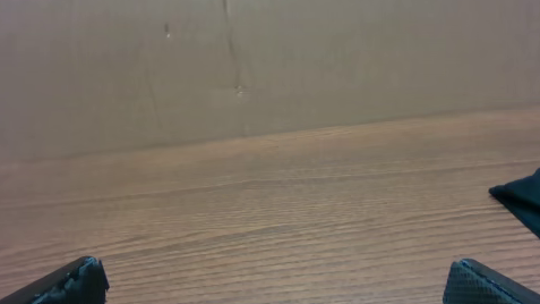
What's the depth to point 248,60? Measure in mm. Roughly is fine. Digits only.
595
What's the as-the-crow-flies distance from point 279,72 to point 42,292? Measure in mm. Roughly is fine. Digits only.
553
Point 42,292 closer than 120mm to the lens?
yep
